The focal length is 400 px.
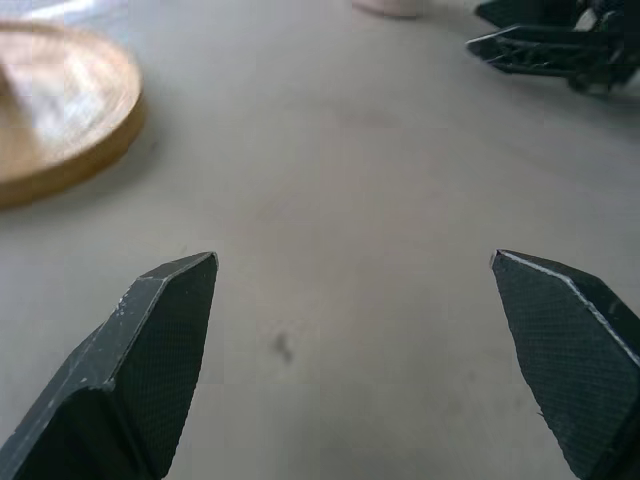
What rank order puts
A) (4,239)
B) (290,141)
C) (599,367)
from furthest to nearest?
(290,141) → (4,239) → (599,367)

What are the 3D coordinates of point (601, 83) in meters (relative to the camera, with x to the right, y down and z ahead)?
(0.192, -0.108, 0.265)

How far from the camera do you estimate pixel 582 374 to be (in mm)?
68

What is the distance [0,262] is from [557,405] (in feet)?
0.58

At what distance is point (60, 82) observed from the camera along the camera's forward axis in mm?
200

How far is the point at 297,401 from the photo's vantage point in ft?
0.39

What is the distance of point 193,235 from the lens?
6.23 inches

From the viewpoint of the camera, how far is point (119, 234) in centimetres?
15.6

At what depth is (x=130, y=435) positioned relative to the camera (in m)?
0.06

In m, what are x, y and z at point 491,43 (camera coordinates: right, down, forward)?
(0.116, -0.134, 0.264)

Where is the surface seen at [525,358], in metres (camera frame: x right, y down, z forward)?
(0.046, 0.026, 0.088)

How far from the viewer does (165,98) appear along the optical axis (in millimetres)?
216

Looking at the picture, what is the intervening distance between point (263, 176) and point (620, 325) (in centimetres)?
15.1

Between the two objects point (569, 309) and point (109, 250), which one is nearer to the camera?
point (569, 309)

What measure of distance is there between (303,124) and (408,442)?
0.17m

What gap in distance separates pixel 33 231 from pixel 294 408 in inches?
4.83

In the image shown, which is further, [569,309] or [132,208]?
[132,208]

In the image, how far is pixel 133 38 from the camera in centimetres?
25.2

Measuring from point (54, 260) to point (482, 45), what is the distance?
0.28 metres

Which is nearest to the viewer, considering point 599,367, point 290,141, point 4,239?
point 599,367

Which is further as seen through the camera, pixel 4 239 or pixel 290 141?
pixel 290 141

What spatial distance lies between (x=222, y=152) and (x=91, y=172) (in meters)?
0.06

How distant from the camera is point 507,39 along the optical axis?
25.6 centimetres
